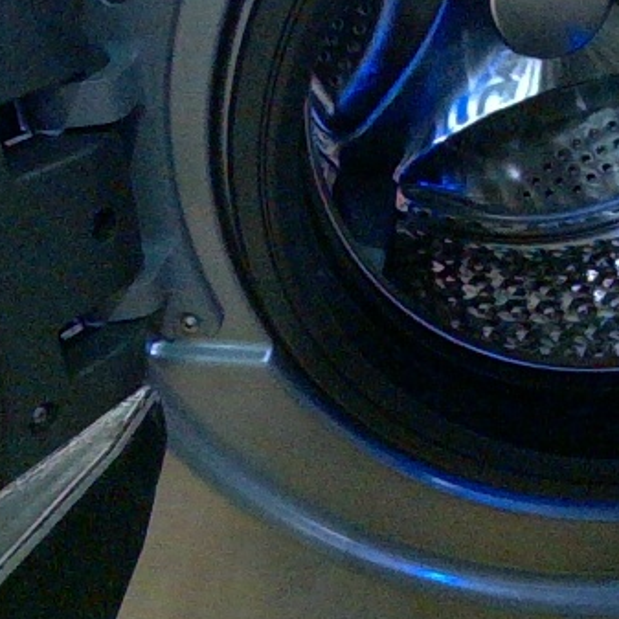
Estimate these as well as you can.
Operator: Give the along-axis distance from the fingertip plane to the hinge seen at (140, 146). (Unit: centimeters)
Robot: 19.3 centimeters.
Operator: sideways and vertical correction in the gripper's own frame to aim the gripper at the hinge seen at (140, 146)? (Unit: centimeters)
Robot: Left: 10.5 centimeters, down: 2.9 centimeters.
